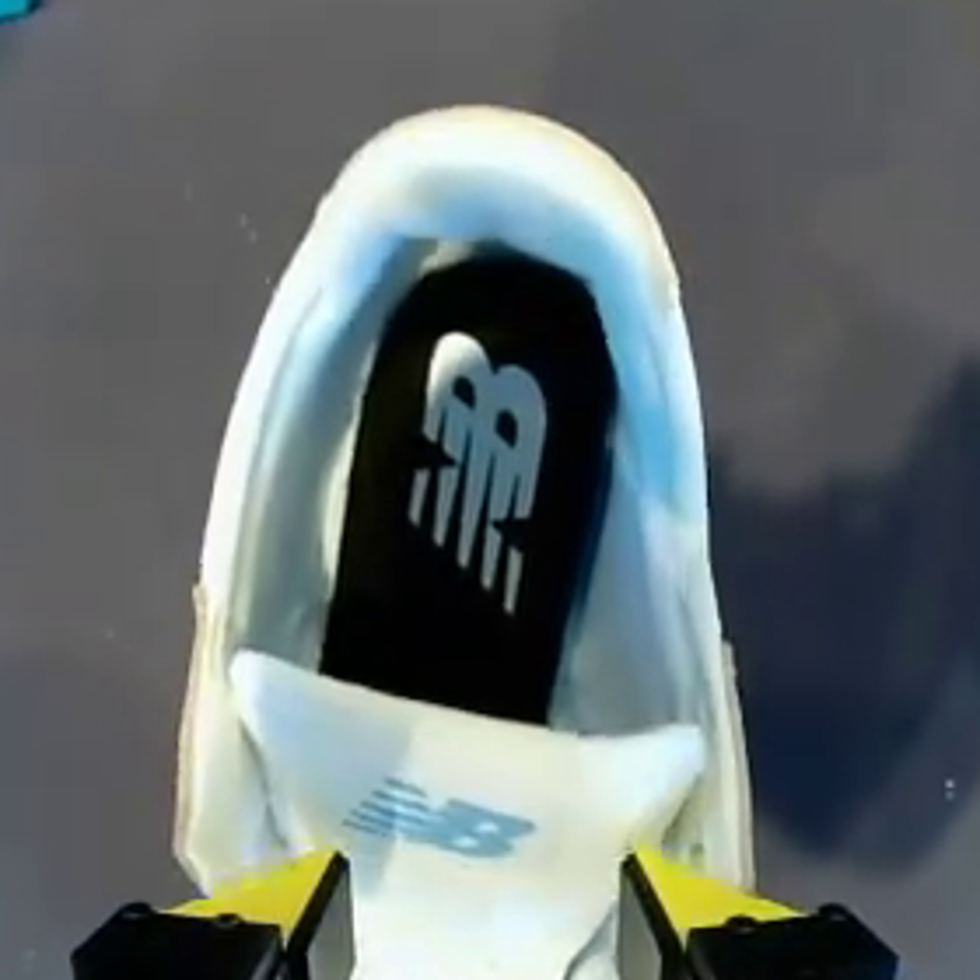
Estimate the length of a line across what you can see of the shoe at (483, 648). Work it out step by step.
True size ~ 9.0 cm
Endpoints: (191, 685), (719, 619)
Size in pixels = sqrt((719 - 191)**2 + (685 - 619)**2) = 532 px
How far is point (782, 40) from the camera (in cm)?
18.8
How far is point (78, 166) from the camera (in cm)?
18.6
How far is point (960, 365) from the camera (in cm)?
20.6
